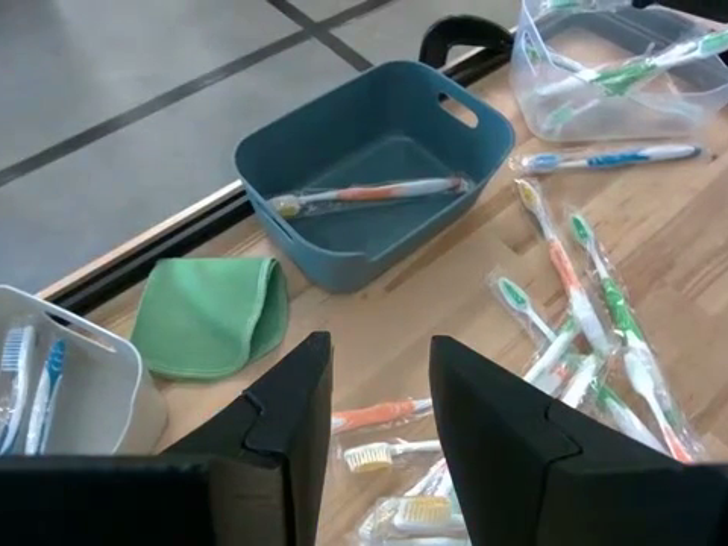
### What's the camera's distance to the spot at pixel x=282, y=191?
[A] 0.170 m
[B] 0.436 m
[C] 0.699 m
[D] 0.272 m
[B] 0.436 m

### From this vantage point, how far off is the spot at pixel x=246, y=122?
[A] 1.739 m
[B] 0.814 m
[A] 1.739 m

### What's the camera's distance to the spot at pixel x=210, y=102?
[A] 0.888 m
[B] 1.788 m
[B] 1.788 m

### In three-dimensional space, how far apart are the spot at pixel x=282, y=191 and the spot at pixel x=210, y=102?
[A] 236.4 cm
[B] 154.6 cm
[B] 154.6 cm

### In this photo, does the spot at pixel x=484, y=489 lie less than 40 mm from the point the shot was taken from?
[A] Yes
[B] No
[B] No

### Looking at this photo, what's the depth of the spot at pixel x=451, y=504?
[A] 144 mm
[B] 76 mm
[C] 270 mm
[C] 270 mm

